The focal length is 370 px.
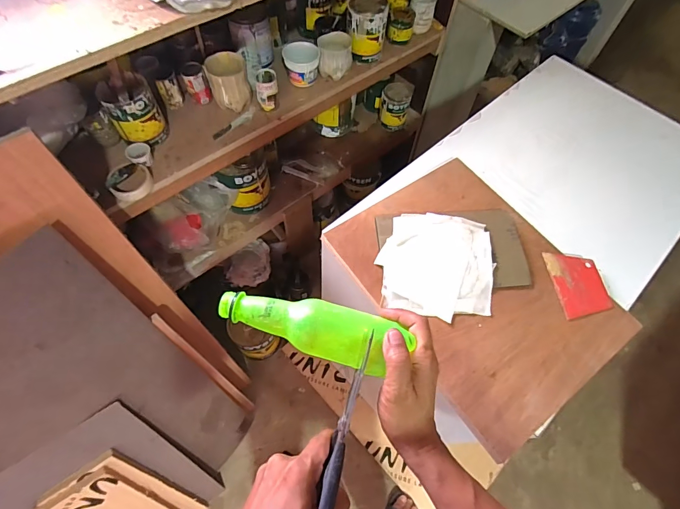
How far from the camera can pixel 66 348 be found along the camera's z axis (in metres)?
0.703

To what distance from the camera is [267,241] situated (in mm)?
1367

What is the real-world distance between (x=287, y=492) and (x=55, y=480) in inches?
32.36

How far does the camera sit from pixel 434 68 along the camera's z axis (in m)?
1.299

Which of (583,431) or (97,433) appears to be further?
(583,431)

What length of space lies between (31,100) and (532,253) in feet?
2.936

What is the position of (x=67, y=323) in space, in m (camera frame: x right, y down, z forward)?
(-0.506, 0.127, 0.691)

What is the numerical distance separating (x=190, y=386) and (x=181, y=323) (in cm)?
17.4

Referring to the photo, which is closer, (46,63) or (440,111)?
(46,63)

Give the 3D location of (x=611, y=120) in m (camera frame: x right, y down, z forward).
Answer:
(0.578, -0.285, 0.786)

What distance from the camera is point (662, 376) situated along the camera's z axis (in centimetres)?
134.1

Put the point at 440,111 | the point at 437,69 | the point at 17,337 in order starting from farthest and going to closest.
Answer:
the point at 440,111
the point at 437,69
the point at 17,337

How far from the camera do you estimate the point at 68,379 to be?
0.723m

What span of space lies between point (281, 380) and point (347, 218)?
0.888 metres

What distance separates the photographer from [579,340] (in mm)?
539

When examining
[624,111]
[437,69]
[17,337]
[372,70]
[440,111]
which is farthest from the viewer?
[440,111]

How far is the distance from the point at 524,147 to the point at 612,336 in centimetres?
38.1

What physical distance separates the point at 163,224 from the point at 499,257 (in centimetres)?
86.9

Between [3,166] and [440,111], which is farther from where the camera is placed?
[440,111]

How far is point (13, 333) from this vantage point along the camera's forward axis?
0.623 meters

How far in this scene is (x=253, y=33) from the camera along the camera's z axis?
3.019 feet

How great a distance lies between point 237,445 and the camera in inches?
46.57

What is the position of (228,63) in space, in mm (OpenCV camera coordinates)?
(-261, -446, 862)
